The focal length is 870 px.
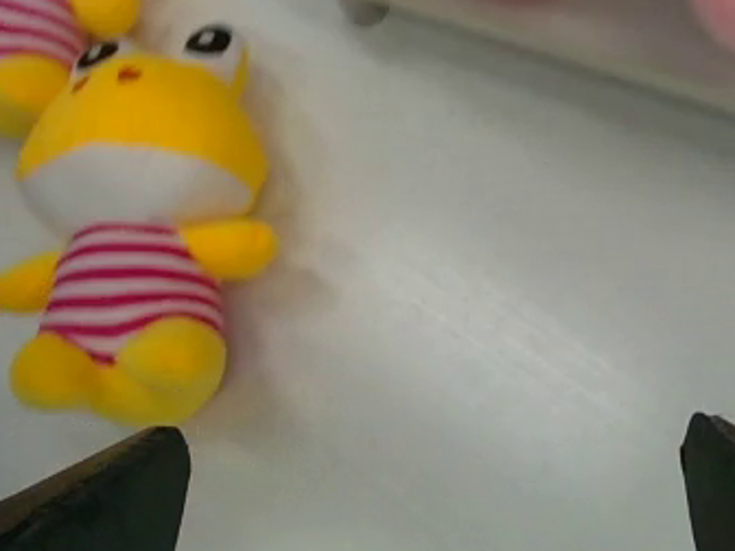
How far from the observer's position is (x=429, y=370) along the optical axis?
404 mm

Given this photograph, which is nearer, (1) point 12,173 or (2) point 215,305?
(2) point 215,305

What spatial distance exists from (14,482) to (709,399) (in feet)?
1.143

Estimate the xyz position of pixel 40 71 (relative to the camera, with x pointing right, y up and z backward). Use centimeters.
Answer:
(-16.6, 10.4, -46.9)

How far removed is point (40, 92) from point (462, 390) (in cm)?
26.7

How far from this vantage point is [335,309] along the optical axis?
0.429 m

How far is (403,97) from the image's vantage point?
449mm

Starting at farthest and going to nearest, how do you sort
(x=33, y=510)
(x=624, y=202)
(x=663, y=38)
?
(x=624, y=202)
(x=663, y=38)
(x=33, y=510)

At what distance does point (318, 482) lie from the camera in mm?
406

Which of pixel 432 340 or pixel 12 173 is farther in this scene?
pixel 12 173

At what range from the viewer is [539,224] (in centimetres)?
40.6

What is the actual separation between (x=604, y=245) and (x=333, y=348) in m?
0.138

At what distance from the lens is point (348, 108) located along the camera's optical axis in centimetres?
45.8

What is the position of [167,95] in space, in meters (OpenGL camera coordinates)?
(-0.088, 0.080, -0.402)

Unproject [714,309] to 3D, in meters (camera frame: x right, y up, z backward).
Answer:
(0.153, -0.015, -0.368)

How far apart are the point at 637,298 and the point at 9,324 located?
13.11 inches

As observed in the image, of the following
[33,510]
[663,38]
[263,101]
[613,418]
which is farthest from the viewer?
[263,101]

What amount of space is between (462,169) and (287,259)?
0.099 m

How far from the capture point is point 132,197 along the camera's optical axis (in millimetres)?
403

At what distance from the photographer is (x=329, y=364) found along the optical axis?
0.421 metres

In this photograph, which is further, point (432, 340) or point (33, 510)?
point (432, 340)

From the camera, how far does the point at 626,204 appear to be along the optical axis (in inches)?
15.54

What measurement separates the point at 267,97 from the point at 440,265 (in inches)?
5.48
